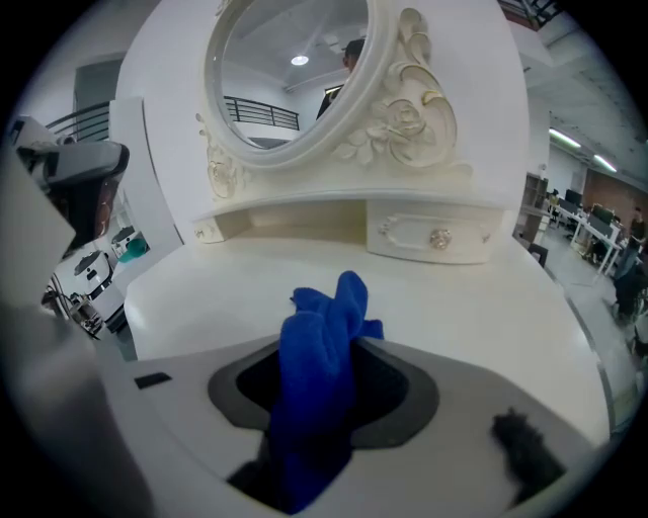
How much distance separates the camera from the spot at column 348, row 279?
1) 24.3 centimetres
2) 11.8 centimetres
2) 11.8 centimetres
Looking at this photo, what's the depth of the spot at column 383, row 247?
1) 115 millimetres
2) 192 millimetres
2) 192 millimetres
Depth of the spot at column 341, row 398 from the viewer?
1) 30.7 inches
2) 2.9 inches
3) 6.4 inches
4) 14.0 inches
2) 2.9 inches
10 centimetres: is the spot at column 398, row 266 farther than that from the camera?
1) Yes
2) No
1) Yes
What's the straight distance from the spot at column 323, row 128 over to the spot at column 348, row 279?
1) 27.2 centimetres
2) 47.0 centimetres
1) 27.2 centimetres
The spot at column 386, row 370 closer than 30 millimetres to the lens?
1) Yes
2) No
2) No
